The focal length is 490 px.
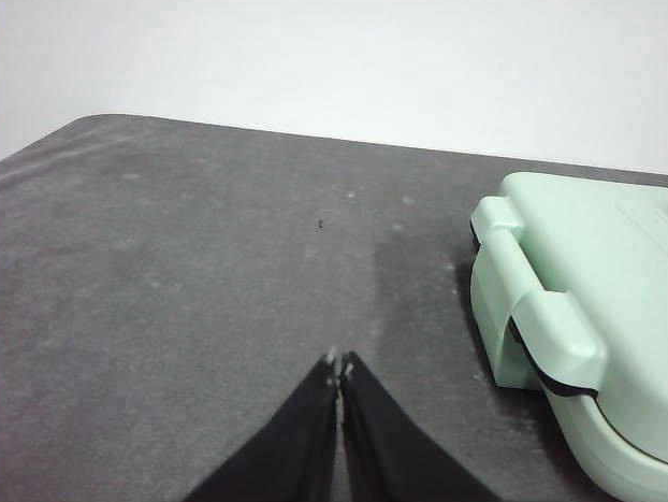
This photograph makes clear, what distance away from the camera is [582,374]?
221 mm

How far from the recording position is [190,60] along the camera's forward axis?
2.168 ft

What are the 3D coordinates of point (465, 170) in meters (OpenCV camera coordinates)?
(0.173, -0.106, 0.640)

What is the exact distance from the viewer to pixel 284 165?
0.601 m

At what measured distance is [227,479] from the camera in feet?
0.235

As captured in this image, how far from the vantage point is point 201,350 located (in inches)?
12.16

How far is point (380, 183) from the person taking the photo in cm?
57.8

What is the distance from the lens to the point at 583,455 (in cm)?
22.6

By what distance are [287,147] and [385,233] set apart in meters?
0.254

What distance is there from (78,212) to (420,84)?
0.460 metres

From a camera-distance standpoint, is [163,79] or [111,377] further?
[163,79]

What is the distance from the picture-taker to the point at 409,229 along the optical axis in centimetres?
48.0

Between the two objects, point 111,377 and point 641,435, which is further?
point 111,377

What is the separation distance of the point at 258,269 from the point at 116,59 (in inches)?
17.47

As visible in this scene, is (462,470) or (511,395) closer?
(462,470)

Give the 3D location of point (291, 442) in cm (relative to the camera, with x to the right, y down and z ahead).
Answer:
(-0.7, 3.1, 8.0)

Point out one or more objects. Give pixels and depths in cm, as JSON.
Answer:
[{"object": "closed flat griddle cover", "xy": [590, 304], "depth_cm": 24.1}]

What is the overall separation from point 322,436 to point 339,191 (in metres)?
0.466
